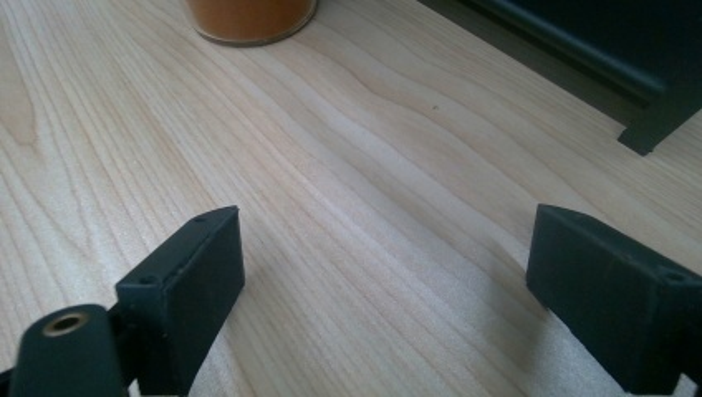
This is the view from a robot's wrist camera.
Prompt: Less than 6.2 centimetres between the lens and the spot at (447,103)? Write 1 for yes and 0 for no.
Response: 0

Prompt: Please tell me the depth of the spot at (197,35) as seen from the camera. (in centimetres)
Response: 13.6 centimetres

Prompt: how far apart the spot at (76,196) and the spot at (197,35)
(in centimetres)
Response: 7.4 centimetres

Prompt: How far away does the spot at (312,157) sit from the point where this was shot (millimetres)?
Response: 107 millimetres

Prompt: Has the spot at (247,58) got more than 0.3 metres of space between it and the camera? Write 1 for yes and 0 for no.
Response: 0

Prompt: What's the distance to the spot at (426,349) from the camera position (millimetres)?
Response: 80 millimetres

